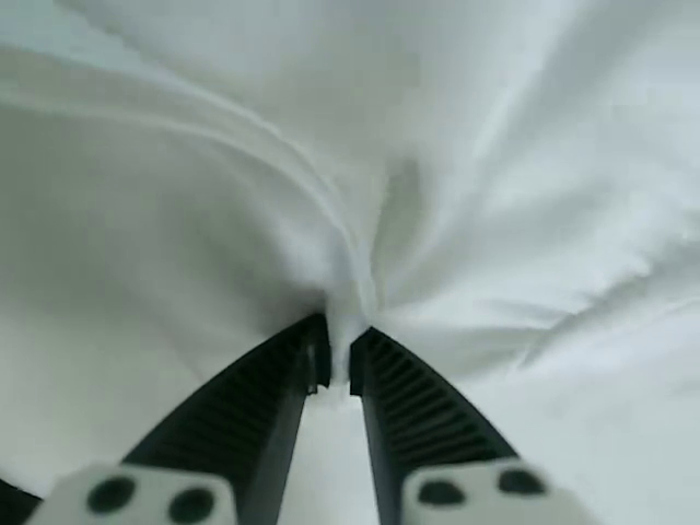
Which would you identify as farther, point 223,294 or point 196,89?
point 223,294

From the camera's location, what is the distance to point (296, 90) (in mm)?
92

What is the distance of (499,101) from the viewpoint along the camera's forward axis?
0.09 meters

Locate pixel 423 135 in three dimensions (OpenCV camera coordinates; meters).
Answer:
(0.012, -0.025, 0.095)

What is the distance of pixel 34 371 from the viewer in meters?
0.14

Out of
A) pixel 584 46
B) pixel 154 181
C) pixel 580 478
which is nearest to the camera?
pixel 584 46

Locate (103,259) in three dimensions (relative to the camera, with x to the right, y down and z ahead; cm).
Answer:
(-6.1, -0.1, 11.8)

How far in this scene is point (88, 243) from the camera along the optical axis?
11.5 cm

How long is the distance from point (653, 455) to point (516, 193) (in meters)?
0.10

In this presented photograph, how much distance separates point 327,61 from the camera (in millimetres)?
88

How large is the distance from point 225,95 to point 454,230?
0.177 ft

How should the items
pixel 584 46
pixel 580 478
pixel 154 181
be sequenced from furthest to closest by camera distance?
pixel 580 478, pixel 154 181, pixel 584 46

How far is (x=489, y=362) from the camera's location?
0.423 feet

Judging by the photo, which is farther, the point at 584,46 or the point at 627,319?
the point at 627,319

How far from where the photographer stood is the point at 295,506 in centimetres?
18.1

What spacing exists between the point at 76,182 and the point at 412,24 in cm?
7.7

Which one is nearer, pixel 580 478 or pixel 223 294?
pixel 223 294

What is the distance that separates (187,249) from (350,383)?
51 mm

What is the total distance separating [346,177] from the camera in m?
0.10

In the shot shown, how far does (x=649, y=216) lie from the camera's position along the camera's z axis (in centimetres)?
10.1

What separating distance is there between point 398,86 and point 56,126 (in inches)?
2.67

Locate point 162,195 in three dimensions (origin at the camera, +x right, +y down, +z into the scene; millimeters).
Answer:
(-42, -14, 106)
